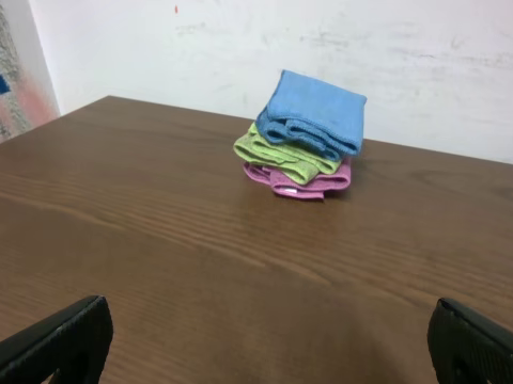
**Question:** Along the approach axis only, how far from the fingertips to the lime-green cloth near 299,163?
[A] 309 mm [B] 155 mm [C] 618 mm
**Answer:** A

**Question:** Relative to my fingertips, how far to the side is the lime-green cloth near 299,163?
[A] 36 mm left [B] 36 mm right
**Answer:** B

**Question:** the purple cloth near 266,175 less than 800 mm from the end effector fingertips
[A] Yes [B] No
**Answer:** A

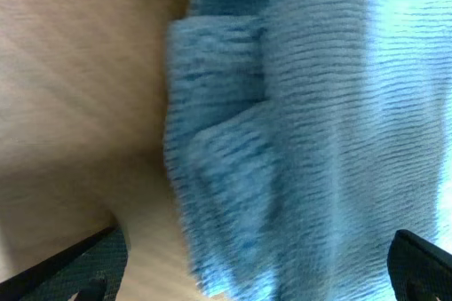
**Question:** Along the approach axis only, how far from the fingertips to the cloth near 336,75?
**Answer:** 10 mm

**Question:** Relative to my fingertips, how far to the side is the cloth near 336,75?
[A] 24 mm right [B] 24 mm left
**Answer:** A

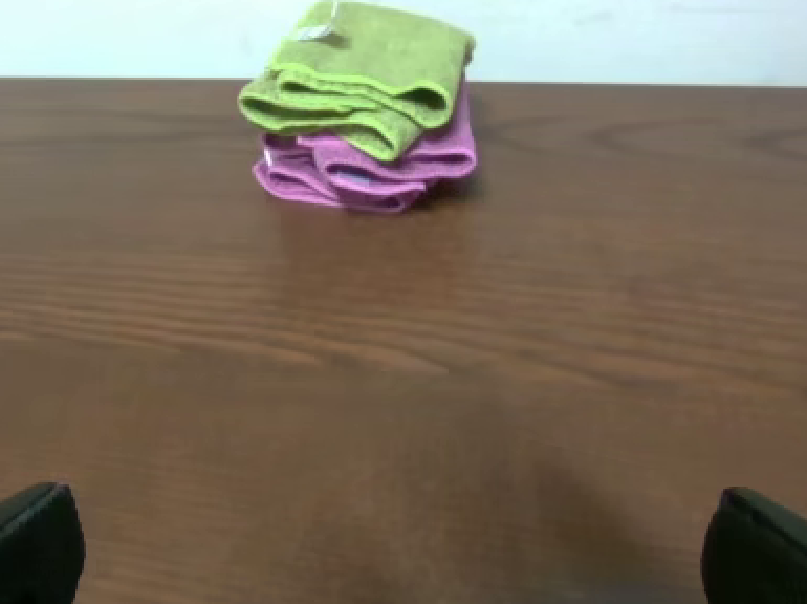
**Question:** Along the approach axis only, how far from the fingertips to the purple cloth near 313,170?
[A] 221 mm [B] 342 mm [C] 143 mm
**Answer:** B

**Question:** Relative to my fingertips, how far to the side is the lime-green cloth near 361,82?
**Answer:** 15 mm left

